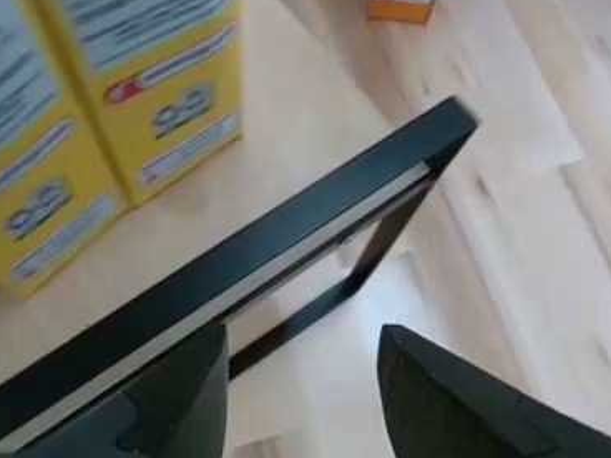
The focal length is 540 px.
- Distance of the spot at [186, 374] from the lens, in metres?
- Approx. 0.078 metres.
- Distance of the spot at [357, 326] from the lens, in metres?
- Approx. 0.314 metres.
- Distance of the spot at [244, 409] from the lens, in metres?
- Approx. 0.291 metres.
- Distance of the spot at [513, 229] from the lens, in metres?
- Approx. 0.347 metres.
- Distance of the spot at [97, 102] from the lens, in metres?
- Approx. 0.113 metres.
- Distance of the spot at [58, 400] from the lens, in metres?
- Approx. 0.113 metres.
